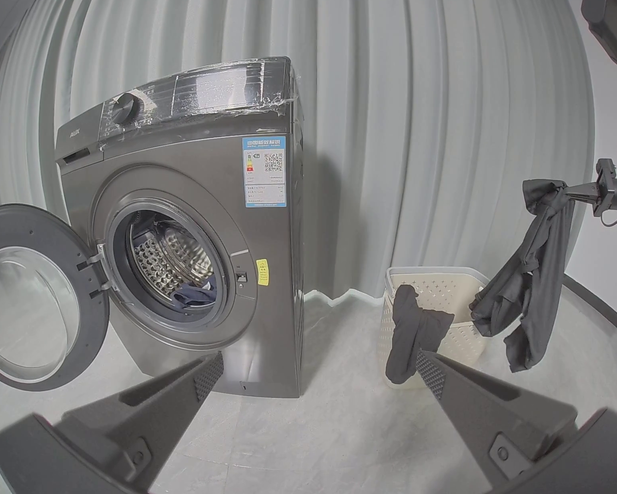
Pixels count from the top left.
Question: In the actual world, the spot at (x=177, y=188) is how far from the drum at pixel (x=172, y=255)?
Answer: 466 mm

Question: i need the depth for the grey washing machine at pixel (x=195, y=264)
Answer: Roughly 727 mm from the viewpoint.

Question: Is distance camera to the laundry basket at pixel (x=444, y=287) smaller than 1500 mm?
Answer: Yes.

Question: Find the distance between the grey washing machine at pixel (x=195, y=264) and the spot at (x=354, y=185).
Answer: Roughly 715 mm in a straight line.

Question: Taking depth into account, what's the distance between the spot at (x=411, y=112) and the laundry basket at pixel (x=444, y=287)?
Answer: 718 mm

